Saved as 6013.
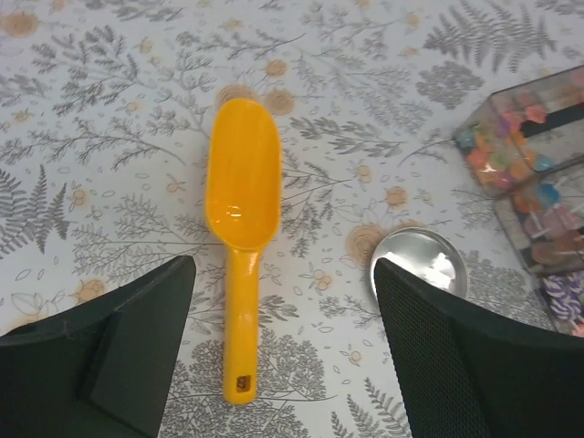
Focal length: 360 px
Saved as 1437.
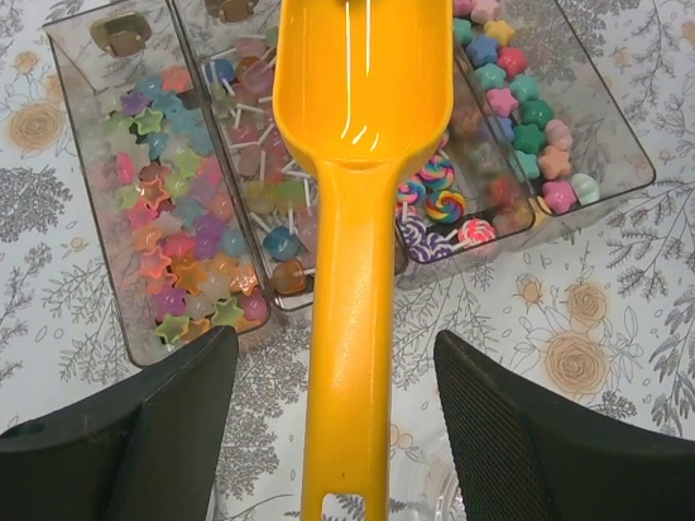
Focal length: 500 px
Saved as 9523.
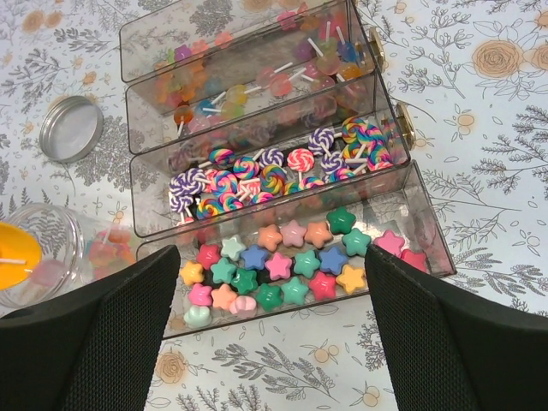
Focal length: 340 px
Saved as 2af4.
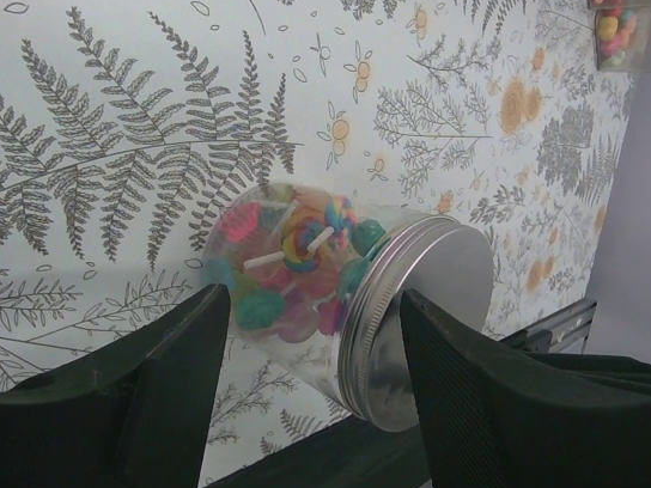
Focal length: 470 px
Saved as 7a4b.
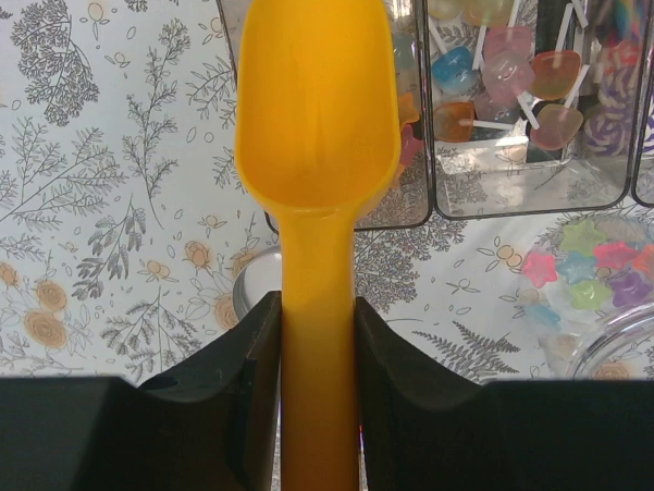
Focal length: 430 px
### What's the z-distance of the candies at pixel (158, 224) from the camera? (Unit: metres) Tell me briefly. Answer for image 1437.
0.325 meters, roughly.

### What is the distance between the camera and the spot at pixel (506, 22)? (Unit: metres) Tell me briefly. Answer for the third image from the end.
I'd say 0.304 meters.

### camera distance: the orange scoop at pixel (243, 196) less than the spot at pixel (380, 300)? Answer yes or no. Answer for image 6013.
No.

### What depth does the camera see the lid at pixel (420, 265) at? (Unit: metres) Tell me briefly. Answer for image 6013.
Looks like 0.316 meters.

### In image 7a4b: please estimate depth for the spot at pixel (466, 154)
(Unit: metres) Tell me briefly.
It's roughly 0.237 meters from the lens.

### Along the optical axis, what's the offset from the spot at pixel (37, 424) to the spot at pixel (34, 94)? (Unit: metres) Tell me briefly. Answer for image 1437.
0.290 meters behind.

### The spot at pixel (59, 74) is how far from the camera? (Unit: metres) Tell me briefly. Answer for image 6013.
I'd say 0.333 meters.

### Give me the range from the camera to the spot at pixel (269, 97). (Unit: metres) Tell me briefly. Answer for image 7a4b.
0.160 meters or so.

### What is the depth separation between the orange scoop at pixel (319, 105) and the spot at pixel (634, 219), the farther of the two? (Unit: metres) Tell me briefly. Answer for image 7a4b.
It's 0.078 meters deeper.

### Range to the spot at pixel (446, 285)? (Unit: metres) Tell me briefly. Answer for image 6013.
0.313 meters or so.

